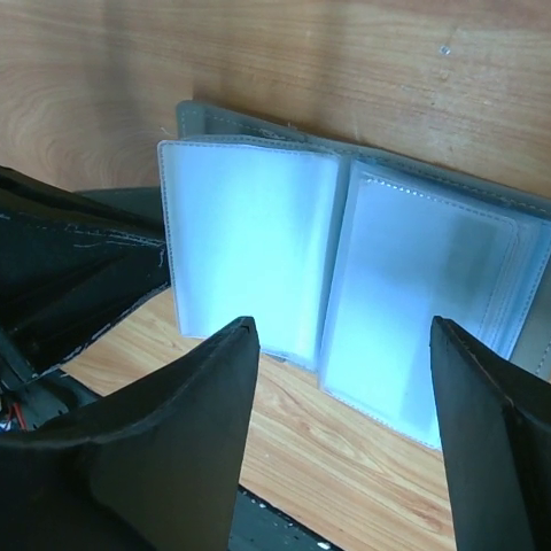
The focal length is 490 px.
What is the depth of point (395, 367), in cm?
17.6
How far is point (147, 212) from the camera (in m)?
0.208
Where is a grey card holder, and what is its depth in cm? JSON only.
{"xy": [339, 240], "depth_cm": 16.9}
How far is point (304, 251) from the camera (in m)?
0.174
